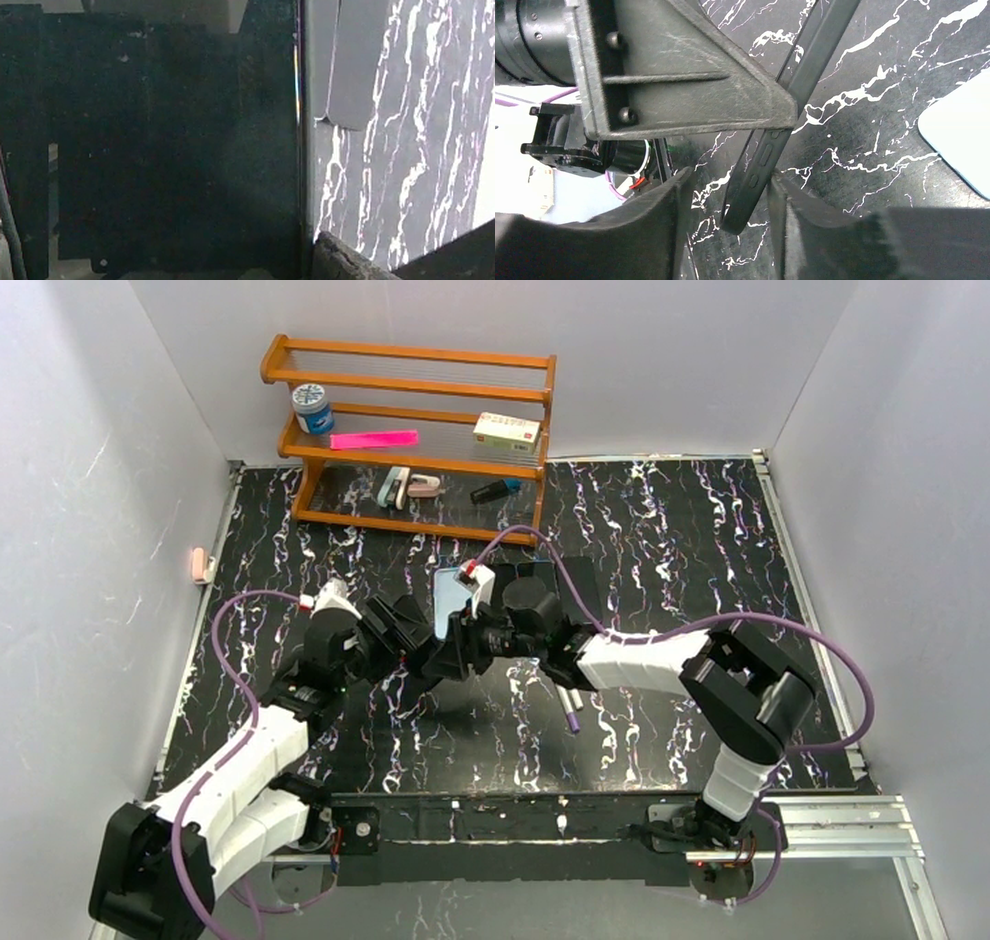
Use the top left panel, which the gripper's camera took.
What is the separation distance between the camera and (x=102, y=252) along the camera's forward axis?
132 mm

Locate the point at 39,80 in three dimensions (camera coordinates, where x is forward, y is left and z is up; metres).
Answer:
(0.117, 0.044, 0.013)

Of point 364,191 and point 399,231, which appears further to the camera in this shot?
point 399,231

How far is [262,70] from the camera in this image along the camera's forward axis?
124 millimetres

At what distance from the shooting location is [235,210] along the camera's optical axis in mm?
134

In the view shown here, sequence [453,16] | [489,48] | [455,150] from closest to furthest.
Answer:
1. [453,16]
2. [455,150]
3. [489,48]

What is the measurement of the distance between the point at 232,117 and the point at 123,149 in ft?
0.08

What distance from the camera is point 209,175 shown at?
0.428 ft

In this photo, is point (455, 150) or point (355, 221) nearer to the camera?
point (355, 221)

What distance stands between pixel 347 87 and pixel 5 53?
353 mm

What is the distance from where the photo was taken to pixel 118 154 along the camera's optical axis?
124mm

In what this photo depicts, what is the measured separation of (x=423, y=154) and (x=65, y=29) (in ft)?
1.72

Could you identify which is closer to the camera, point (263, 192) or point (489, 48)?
point (263, 192)

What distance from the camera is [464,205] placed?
0.72m

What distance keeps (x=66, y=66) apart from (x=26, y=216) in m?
0.04

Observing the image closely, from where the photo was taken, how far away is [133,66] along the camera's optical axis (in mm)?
119

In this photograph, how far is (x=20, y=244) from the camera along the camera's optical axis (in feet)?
0.42

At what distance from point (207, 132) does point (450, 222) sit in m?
0.61

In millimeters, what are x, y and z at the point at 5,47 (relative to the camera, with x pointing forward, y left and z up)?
(114, 50, 20)

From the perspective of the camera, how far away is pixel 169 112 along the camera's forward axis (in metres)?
0.12

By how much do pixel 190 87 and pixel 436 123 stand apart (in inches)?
20.89

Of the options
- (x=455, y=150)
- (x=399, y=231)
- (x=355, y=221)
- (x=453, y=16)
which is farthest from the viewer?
(x=455, y=150)

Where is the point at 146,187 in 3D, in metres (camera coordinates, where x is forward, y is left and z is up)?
(0.128, 0.023, -0.011)
